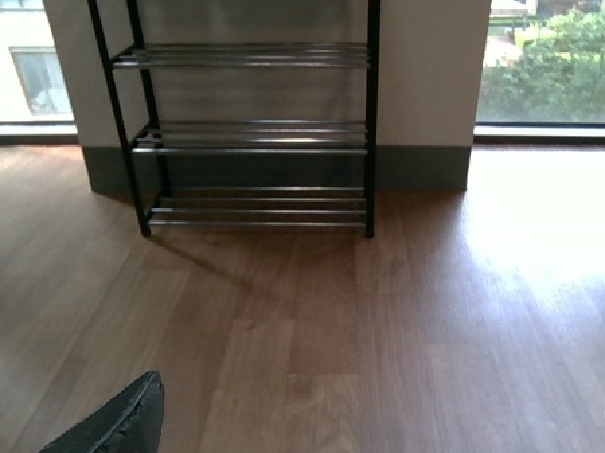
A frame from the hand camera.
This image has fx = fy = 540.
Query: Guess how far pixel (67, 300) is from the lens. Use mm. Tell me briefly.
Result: The range from the camera to pixel (67, 300) is 1009 millimetres.
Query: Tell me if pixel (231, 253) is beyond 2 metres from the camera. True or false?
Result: False
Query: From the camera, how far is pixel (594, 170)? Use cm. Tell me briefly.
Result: Relative to the camera, pixel (594, 170) sits at a depth of 149.3 centimetres.
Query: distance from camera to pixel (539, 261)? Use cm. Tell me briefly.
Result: In camera coordinates, pixel (539, 261) has a depth of 108.2 centimetres.
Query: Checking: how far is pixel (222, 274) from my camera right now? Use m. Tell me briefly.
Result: The depth of pixel (222, 274) is 1.068 metres.
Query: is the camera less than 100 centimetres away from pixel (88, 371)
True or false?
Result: True
